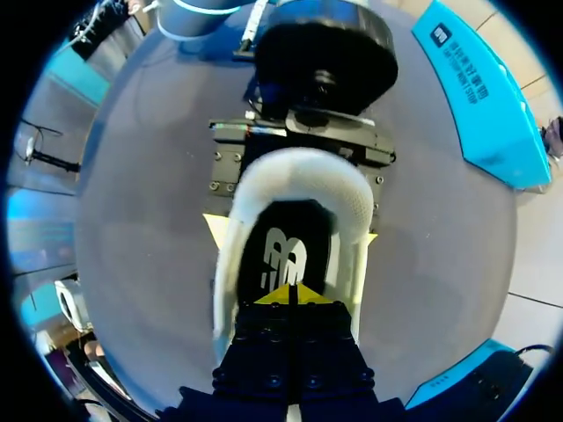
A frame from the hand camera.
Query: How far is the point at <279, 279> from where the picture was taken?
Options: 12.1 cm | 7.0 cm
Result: 12.1 cm
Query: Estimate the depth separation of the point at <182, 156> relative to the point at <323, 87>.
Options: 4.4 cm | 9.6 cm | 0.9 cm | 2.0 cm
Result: 9.6 cm
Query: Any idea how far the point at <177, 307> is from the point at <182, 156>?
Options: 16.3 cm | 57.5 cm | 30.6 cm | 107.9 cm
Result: 16.3 cm
